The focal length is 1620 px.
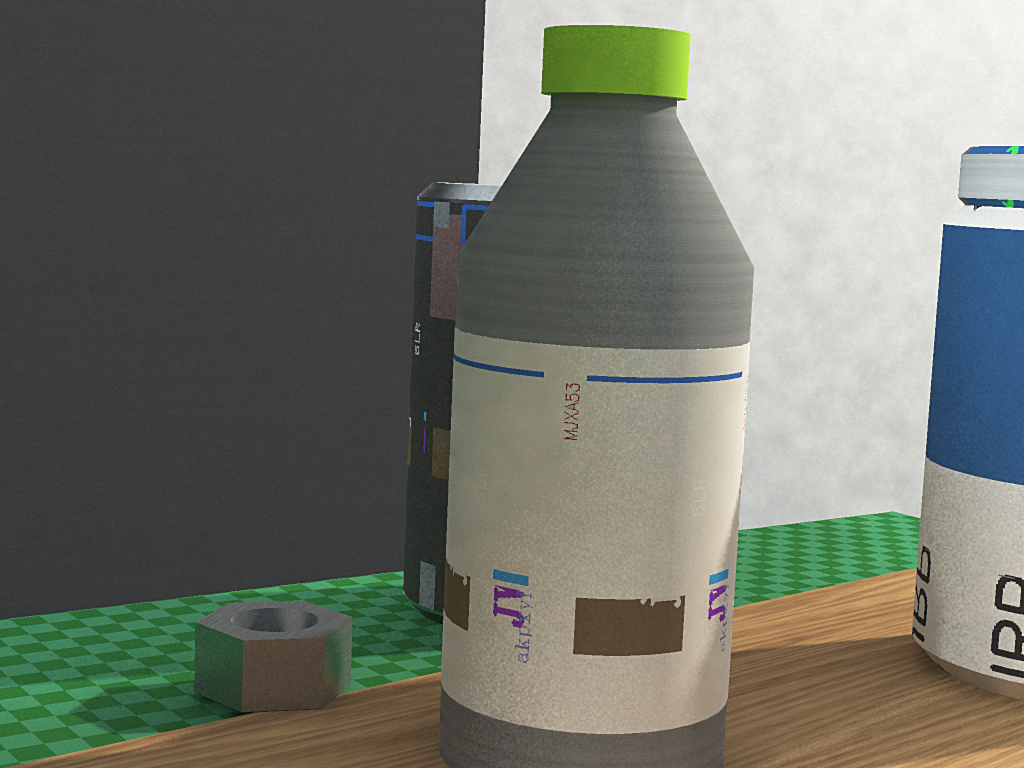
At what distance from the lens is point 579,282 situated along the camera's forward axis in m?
0.309

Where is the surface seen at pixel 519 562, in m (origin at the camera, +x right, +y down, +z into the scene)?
(0.001, 0.035, 0.319)

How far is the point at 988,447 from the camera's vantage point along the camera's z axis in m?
0.398

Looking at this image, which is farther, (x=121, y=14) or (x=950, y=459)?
(x=121, y=14)

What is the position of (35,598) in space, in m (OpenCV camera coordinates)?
(-0.228, 0.103, 0.778)

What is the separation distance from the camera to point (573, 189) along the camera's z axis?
1.037ft

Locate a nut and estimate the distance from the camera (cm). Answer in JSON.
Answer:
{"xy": [273, 658], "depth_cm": 36.7}

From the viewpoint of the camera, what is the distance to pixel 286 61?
2.681 feet

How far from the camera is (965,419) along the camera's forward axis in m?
0.404

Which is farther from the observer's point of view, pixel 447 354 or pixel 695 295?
pixel 447 354

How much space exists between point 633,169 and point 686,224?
15 mm

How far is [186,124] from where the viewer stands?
79.1cm

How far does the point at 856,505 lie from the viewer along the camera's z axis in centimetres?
319.7

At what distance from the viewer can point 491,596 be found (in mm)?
324

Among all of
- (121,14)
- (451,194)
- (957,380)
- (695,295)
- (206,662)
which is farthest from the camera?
(121,14)

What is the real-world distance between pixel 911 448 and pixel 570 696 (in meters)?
2.972

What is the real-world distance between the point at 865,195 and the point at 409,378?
238.0 centimetres

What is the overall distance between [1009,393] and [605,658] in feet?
0.448
